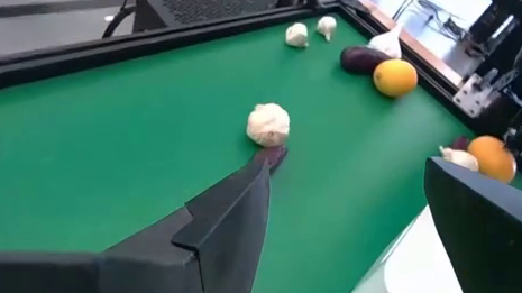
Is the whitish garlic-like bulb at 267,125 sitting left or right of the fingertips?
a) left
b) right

a

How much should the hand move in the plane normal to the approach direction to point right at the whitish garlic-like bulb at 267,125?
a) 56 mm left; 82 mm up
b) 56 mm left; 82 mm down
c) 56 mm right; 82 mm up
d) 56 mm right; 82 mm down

b

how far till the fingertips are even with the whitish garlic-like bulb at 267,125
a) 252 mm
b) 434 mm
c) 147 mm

a

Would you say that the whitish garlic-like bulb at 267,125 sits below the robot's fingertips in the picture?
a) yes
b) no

b

